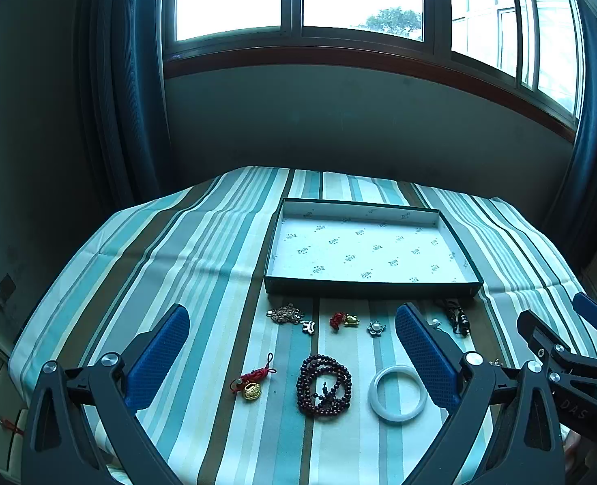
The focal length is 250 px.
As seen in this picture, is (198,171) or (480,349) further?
(198,171)

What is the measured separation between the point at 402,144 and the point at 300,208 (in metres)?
0.606

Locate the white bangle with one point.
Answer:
(398, 393)

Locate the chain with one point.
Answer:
[287,314]

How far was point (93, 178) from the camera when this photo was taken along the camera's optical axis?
2.145 ft

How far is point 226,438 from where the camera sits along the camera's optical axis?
0.602ft

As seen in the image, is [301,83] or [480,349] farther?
[301,83]

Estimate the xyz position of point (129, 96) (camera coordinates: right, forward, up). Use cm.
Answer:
(-53.8, 56.2, 46.6)

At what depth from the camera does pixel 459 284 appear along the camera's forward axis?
1.005ft

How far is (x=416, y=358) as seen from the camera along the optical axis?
9.0cm

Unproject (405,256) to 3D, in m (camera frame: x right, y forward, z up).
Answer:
(0.185, 0.404, -0.025)

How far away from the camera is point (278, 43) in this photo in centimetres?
67.0

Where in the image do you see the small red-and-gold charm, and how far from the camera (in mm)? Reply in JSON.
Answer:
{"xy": [344, 320], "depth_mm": 304}

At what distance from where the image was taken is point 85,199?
25.98 inches

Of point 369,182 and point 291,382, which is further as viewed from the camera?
point 369,182

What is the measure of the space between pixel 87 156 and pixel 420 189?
3.681 feet

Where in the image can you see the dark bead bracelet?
(324, 387)

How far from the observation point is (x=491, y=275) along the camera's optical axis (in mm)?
360

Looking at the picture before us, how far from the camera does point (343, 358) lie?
265 millimetres

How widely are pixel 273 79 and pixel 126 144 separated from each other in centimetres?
56.0

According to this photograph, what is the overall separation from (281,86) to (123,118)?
1.820ft
